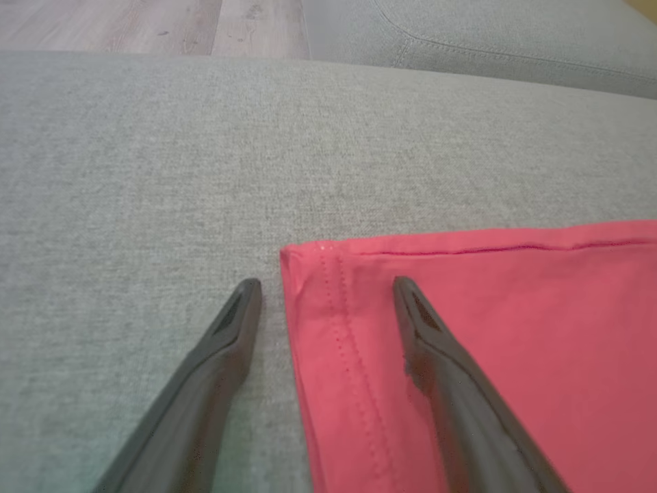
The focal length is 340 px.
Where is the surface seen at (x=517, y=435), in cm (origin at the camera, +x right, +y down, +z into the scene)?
(3.3, 3.3, 5.6)

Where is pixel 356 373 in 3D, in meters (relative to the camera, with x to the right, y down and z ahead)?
(0.008, 0.035, 0.090)

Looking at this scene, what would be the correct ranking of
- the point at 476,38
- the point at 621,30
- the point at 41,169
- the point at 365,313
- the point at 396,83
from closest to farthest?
the point at 365,313
the point at 41,169
the point at 396,83
the point at 476,38
the point at 621,30

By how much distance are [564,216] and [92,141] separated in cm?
20.3

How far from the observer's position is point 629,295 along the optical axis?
11.8 cm

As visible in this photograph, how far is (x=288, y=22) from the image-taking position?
1.140 metres

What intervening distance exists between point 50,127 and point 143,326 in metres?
0.114

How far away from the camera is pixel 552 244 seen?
0.425 feet

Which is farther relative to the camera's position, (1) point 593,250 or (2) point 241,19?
(2) point 241,19

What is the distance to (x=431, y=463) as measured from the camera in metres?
0.078

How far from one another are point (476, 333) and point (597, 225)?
0.279ft

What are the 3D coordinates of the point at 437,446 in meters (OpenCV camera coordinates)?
(0.027, 0.049, 0.080)

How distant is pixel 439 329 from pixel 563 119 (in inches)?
7.79

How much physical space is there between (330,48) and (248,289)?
55.4 cm

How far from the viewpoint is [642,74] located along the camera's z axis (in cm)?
43.9

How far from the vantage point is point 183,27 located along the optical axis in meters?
1.019

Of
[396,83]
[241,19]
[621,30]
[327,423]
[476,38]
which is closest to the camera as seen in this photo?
[327,423]

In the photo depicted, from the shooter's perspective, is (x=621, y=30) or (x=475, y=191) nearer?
(x=475, y=191)

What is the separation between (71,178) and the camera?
0.125 m

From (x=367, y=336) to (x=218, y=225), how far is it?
6.4 centimetres

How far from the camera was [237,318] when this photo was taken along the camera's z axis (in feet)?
0.275

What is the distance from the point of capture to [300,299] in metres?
0.103

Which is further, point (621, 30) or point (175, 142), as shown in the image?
point (621, 30)
